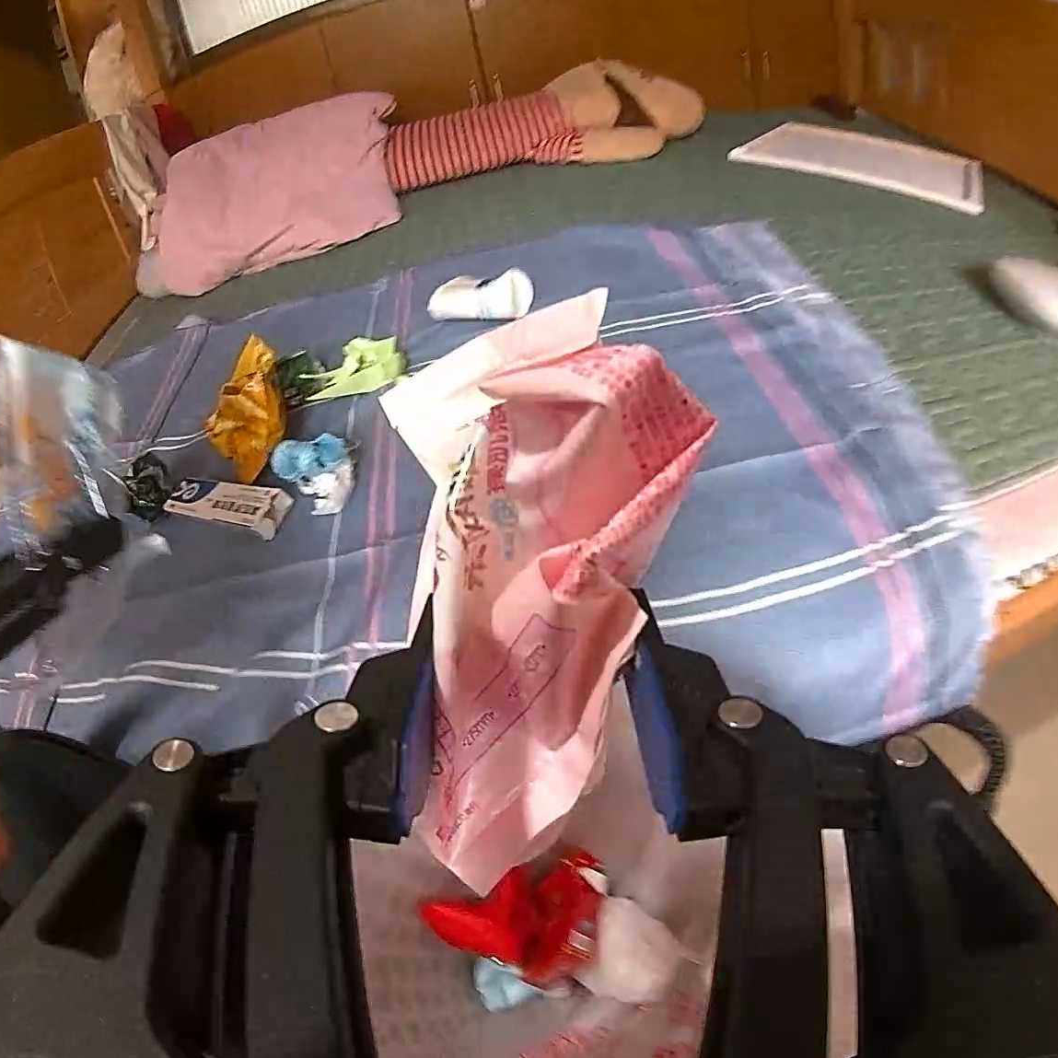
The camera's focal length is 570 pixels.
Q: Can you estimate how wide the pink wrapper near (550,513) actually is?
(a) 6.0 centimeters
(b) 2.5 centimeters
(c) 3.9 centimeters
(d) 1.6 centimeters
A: c
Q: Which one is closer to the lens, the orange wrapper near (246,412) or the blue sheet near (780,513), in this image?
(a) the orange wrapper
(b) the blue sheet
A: b
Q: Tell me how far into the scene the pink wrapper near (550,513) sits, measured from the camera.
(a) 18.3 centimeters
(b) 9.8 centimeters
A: b
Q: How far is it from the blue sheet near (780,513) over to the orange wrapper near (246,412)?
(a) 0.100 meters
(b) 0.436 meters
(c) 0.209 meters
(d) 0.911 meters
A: b
